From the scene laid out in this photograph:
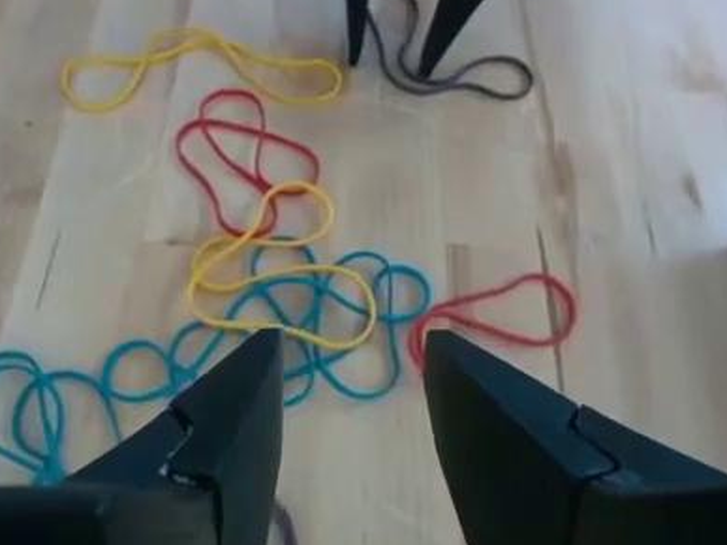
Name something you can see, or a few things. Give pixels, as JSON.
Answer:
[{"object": "band", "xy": [474, 77]}]

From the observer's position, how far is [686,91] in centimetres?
34.7

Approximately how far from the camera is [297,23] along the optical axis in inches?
12.61

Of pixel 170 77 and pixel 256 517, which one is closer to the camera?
pixel 256 517

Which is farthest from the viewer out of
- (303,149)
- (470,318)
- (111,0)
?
(111,0)

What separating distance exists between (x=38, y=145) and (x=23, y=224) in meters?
0.041

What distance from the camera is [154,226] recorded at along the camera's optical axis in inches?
9.98

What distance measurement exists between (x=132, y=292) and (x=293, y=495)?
3.95 inches

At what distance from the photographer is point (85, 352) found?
22.6 cm

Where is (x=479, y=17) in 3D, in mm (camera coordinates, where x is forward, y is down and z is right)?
(346, -143, 64)

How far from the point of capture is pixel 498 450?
0.081 m

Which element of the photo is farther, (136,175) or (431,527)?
(136,175)

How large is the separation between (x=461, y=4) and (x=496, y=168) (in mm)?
81

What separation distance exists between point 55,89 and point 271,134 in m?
0.104

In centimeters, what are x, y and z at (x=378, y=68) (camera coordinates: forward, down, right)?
(31.6, -10.5, 0.7)

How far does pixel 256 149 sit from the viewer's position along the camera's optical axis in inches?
11.03

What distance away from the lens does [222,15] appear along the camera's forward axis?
31.4 centimetres

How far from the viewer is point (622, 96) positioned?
33.7 centimetres
